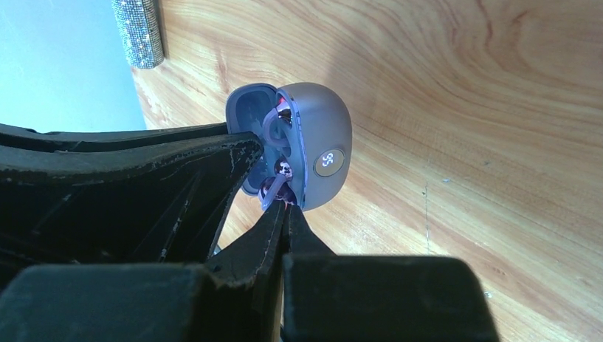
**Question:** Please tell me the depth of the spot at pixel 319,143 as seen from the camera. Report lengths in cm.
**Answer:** About 13.5 centimetres

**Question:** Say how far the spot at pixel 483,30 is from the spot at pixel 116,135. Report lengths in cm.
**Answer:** About 13.6 centimetres

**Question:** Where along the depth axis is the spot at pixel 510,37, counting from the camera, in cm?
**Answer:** About 10.3 centimetres

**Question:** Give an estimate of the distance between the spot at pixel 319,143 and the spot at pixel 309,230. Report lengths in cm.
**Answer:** About 4.3 centimetres

